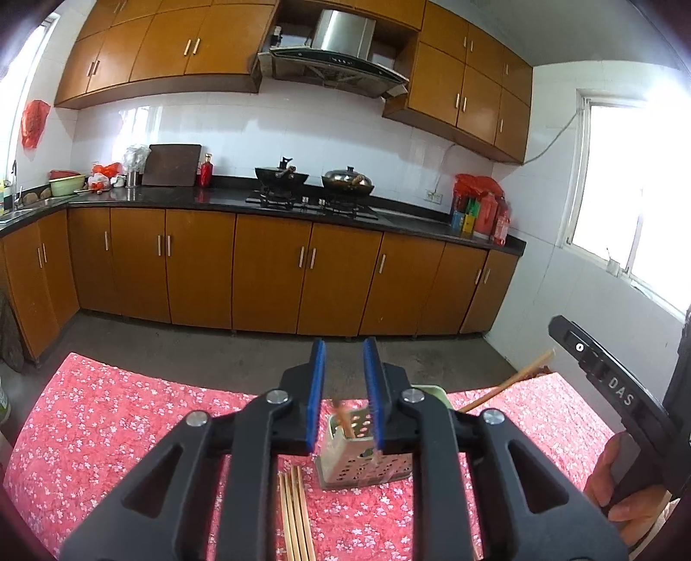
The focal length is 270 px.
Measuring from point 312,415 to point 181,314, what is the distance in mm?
1549

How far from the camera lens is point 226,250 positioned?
4.034 feet

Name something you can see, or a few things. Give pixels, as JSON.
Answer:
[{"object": "red floral tablecloth", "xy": [108, 436]}, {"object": "loose chopsticks", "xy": [296, 514]}]

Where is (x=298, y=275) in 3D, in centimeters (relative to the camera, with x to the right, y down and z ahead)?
(-24.3, -3.6, 138.0)

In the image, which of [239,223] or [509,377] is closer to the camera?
[239,223]

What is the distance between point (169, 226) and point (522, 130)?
250.1 centimetres

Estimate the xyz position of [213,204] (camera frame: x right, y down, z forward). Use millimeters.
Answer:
(-630, -371, 1131)

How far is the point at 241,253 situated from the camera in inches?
49.51

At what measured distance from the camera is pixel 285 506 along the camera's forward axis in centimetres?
22.4

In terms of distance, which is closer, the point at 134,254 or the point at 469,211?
the point at 134,254

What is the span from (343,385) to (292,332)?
17.45 inches

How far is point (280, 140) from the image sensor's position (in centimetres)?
155.9

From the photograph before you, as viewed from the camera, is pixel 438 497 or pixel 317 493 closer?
pixel 438 497

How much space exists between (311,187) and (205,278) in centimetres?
87.6

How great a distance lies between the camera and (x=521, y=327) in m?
1.65

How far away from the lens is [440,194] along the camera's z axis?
1977 millimetres

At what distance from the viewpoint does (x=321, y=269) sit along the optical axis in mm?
1400

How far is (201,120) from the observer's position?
1.36m
